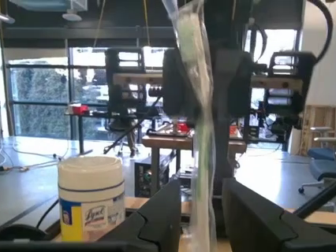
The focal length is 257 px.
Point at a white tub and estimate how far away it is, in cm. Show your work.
Position in the image: (91, 196)
Edges: (59, 199), (124, 197)
Apparent size = √((124 - 59)² + (199 - 197)²) = 65 px
True size ≈ 10.0 cm
Depth = focal length × true size / apparent size = 257 × 10.0 / 65 = 39.5 cm
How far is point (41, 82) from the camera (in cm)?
472.0
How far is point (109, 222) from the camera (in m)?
0.409
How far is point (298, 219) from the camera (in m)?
0.068
